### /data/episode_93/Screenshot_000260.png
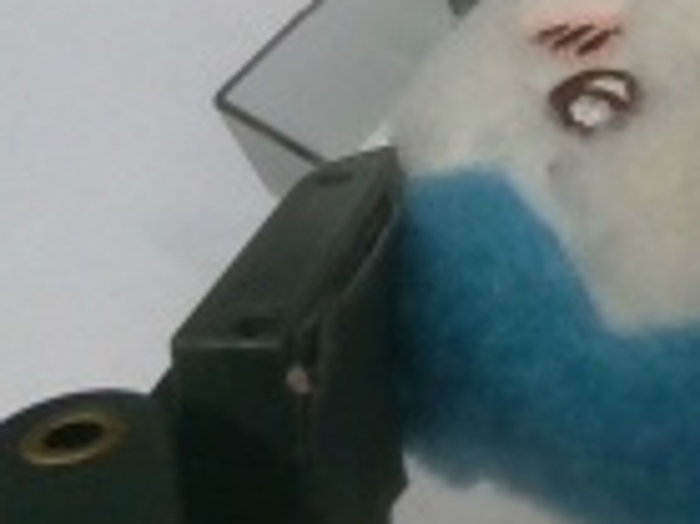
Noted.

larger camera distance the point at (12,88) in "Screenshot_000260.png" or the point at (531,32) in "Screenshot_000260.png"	The point at (12,88) in "Screenshot_000260.png"
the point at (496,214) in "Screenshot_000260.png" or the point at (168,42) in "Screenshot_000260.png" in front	The point at (496,214) in "Screenshot_000260.png"
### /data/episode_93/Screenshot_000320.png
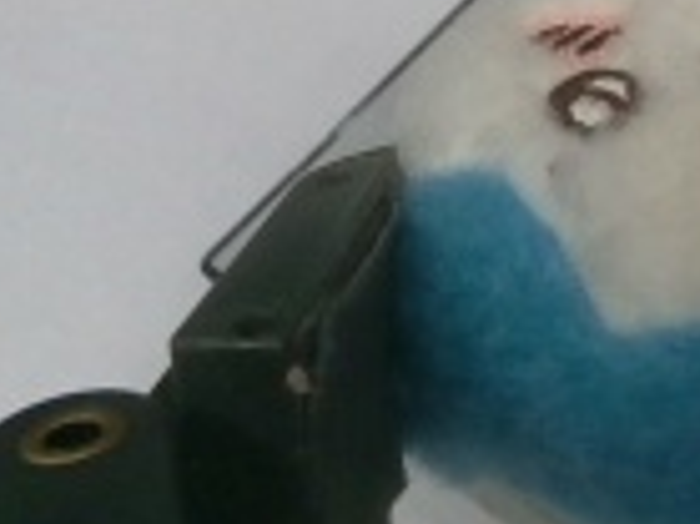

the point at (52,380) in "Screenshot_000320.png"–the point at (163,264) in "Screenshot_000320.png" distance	3.3 centimeters
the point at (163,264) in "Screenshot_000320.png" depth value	26.5 centimeters
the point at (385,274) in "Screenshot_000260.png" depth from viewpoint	8.2 centimeters
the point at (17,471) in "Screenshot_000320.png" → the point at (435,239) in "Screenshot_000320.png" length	3.0 centimeters
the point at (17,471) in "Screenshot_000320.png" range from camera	7.0 centimeters
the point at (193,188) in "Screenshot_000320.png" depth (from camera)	27.4 centimeters
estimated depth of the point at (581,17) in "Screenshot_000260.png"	7.6 centimeters
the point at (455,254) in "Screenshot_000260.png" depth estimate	7.7 centimeters
